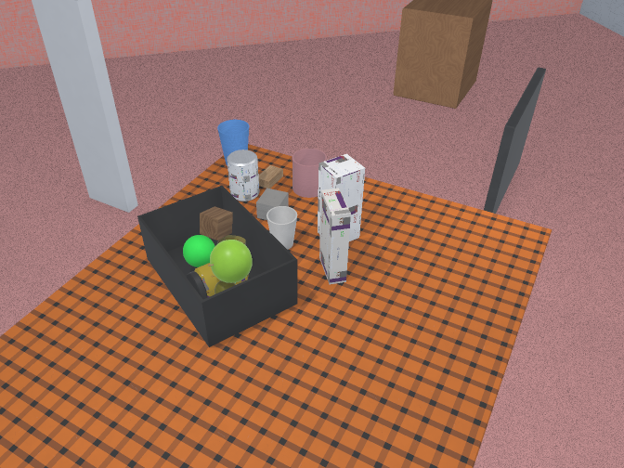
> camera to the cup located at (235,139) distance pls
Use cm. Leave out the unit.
145.0
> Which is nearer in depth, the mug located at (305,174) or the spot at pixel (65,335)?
spot at pixel (65,335)
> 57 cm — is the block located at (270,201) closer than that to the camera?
no
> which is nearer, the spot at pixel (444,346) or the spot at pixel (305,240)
spot at pixel (444,346)
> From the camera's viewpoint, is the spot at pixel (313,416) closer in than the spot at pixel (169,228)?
yes
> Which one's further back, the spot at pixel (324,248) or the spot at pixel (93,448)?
spot at pixel (324,248)
